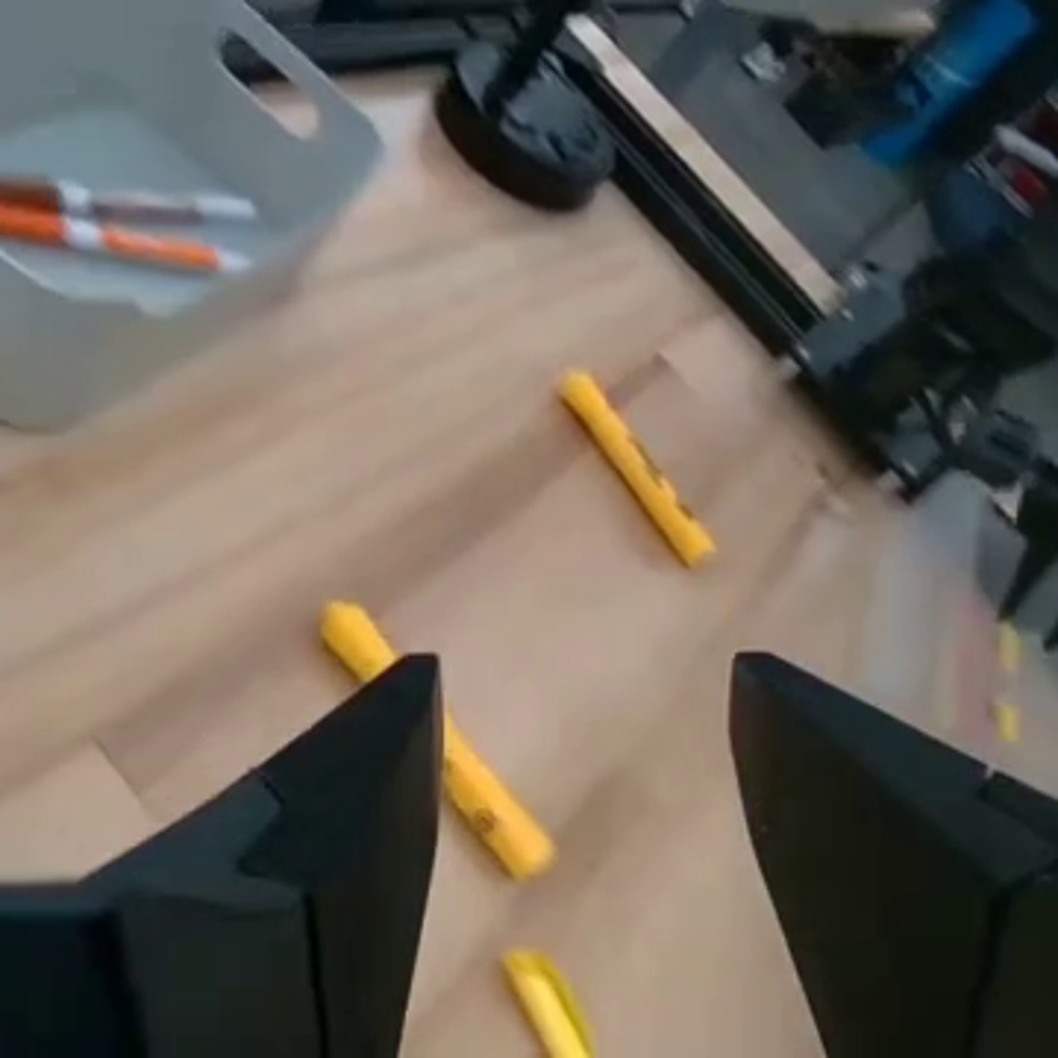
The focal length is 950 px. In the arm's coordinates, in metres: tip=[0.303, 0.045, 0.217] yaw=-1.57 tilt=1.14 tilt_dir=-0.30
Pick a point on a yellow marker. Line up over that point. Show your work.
Yellow marker: pixel (686, 533)
Spot straight below the gripper: below the picture
Gap right in the picture ≈ 0.220 m
Gap up in the picture ≈ 0.265 m
Picture right, in the arm's axes = (cos(yaw), sin(yaw)) = (cos(-1.57), sin(-1.57)) = (0.001, -1.000)
Picture up, in the arm's axes = (-sin(yaw), cos(yaw)) = (1.000, 0.001)
Move = gap right × picture right + gap up × picture up = 0.220 × (0.001, -1.000) + 0.265 × (1.000, 0.001) = (0.265, -0.220) m
Goal = tip + move = (0.303, 0.045) + (0.265, -0.220) = (0.568, -0.175) m
Length of the move = √(0.265² + (-0.220)²) = 0.344 m
Lined up before moving (within 0.02 m)? 0.344 ≥ 0.02, so no
